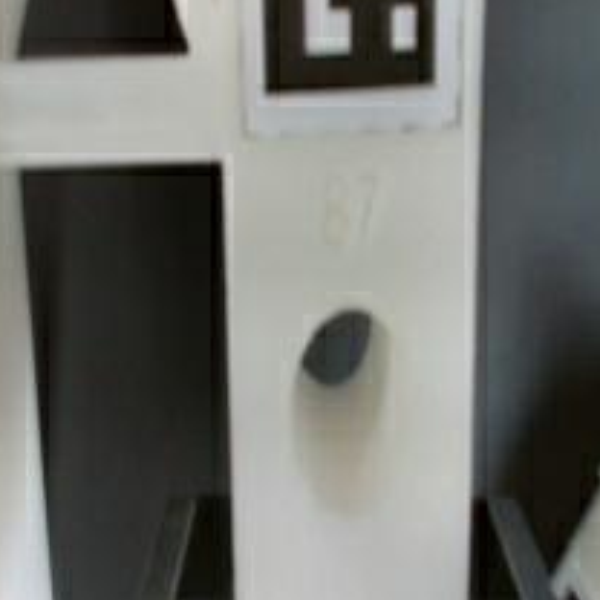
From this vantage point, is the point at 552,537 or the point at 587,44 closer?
the point at 587,44

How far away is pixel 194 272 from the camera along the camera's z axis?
0.130 meters

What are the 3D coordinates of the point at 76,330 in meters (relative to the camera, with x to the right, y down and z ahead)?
(-0.063, 0.005, 0.131)

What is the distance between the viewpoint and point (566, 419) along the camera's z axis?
0.142 meters

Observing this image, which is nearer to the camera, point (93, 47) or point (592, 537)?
point (93, 47)

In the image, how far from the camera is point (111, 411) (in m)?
0.135

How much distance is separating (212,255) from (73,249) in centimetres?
3.8

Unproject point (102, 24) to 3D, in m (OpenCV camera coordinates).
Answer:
(-0.052, -0.041, 0.121)

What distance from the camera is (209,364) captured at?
0.134 m

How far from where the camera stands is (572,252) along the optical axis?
0.134 meters

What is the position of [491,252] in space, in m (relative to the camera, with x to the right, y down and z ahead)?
(0.057, -0.008, 0.134)

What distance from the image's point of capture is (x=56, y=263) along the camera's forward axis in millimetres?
128

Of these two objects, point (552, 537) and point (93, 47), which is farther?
point (552, 537)

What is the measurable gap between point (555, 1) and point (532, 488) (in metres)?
0.083

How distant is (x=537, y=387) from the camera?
0.140m

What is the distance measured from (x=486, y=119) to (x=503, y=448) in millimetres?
58

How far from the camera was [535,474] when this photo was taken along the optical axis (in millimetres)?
144

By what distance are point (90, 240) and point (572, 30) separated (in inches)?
5.44

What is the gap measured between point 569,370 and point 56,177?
0.153 metres

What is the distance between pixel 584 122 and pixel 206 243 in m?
0.110

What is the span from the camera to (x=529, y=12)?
0.409ft
